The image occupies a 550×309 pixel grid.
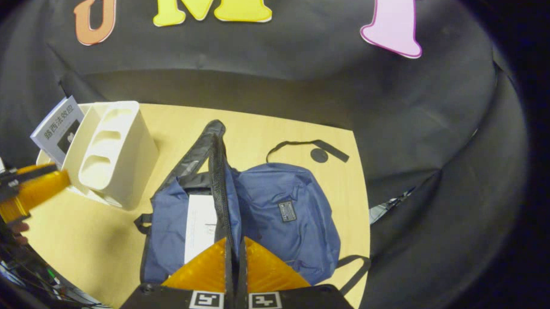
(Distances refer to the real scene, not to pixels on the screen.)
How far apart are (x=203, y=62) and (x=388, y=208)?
1121 millimetres

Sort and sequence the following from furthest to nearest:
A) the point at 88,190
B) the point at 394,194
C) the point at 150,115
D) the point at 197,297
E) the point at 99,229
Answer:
the point at 394,194 > the point at 150,115 > the point at 88,190 > the point at 99,229 > the point at 197,297

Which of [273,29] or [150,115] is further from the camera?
[150,115]

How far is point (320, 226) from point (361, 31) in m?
0.50

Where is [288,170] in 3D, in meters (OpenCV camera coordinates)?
(0.031, 0.038, 0.417)

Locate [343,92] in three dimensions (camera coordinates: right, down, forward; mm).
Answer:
(200, -196, 501)

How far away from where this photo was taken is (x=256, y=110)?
62.5cm

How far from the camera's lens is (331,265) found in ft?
1.04

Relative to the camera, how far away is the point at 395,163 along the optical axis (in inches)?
24.73

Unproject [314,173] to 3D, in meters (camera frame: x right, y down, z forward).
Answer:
(0.106, 0.056, 0.511)

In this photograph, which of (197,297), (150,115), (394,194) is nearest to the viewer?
(197,297)

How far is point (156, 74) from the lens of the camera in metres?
0.51

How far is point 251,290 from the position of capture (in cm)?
7.1

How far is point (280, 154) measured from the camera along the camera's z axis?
53.7 centimetres

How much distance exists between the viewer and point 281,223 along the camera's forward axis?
0.36 m

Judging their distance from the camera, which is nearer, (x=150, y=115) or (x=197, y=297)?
(x=197, y=297)

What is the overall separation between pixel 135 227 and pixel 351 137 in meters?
0.69

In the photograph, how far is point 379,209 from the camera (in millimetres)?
981

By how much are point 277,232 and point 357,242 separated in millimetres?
217

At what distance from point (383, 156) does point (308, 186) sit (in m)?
0.40

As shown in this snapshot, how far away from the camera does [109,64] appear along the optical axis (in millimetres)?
447

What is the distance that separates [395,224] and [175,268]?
0.90m

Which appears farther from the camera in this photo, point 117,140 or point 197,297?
point 117,140
